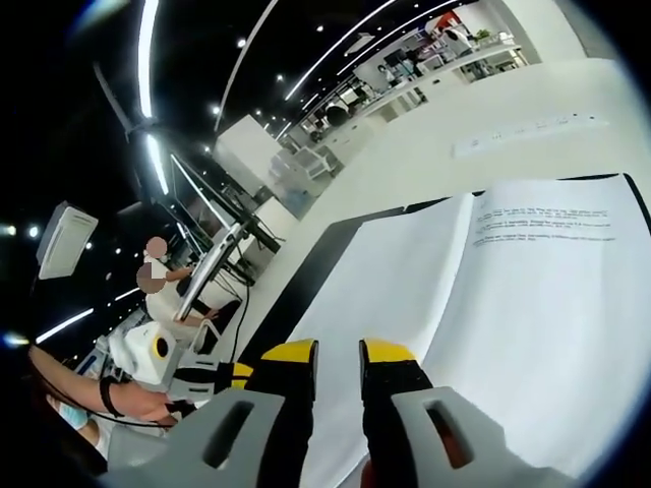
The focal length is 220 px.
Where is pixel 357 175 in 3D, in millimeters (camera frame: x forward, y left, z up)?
(546, -63, 195)

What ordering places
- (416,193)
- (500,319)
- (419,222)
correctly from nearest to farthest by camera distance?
(500,319)
(419,222)
(416,193)

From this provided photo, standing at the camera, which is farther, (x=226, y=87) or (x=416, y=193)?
(x=226, y=87)

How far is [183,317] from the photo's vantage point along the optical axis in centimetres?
37.2

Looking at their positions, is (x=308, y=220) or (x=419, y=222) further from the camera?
(x=308, y=220)

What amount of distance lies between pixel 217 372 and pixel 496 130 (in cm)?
52.6

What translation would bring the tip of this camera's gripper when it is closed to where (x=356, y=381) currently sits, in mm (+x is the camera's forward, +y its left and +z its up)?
(19, -14, -42)

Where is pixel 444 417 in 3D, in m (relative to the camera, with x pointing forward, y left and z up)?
(0.049, -0.038, -0.058)

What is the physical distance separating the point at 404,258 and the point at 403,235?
0.130ft

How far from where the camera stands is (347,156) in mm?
2626

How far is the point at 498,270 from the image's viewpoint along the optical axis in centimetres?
11.7

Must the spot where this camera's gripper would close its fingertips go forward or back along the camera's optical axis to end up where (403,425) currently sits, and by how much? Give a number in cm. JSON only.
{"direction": "back", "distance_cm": 7.7}

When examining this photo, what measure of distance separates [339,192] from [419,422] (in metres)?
0.538

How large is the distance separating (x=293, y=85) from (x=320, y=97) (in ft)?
2.417

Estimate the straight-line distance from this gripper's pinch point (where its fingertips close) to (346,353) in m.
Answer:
0.059

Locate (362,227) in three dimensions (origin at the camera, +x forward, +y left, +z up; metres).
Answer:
(0.326, -0.044, 0.033)

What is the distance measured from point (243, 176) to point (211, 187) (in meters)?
4.239

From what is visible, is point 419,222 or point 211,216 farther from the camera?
point 211,216

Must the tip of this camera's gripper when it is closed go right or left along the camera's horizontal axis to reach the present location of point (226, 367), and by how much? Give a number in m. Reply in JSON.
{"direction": "left", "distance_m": 0.133}

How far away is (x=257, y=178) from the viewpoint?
395.6cm

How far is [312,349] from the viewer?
0.095 m

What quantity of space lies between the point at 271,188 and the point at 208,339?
3.327 meters

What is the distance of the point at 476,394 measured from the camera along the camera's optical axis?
77 mm

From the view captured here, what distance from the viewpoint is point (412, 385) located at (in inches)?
2.81

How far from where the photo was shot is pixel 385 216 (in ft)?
0.995

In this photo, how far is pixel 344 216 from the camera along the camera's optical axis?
0.411m

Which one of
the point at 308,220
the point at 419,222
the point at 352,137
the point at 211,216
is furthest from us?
the point at 352,137
